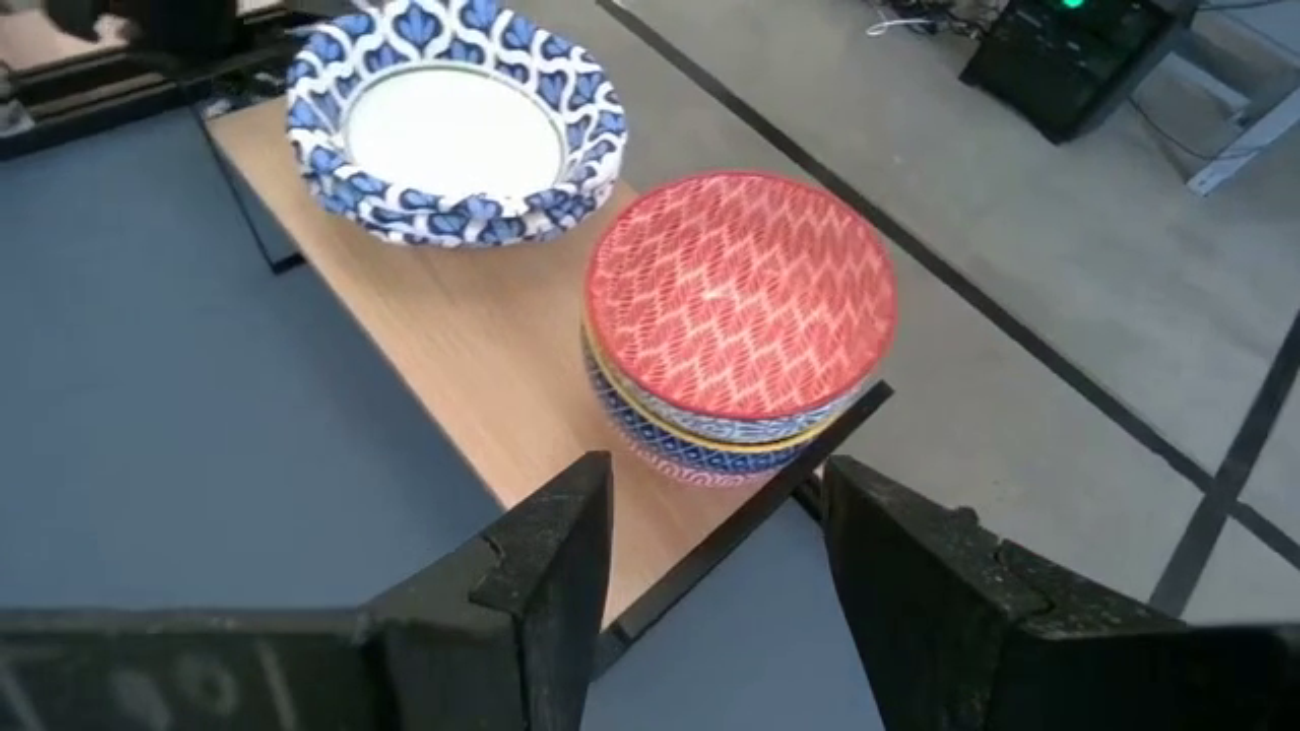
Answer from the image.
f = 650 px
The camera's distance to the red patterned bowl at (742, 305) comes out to 26.5 centimetres.
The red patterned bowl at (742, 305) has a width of 11.9 centimetres.
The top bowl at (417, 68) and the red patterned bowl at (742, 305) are 29.8 centimetres apart.
